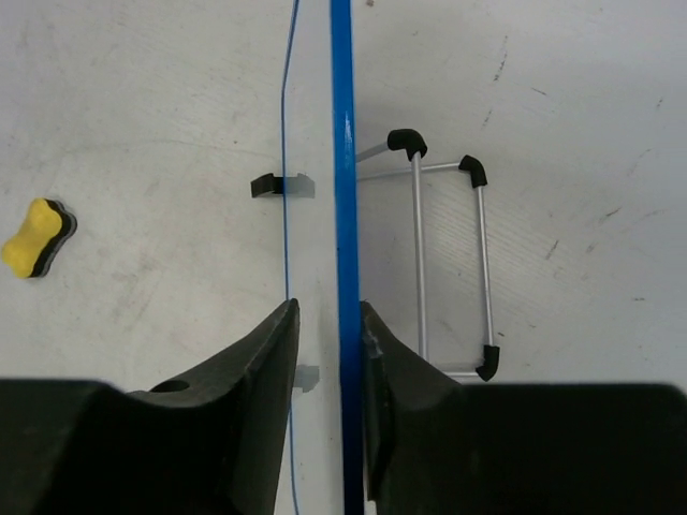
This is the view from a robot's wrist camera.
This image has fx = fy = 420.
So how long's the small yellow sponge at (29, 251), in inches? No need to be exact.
3 inches
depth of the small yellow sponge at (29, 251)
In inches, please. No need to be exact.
15 inches
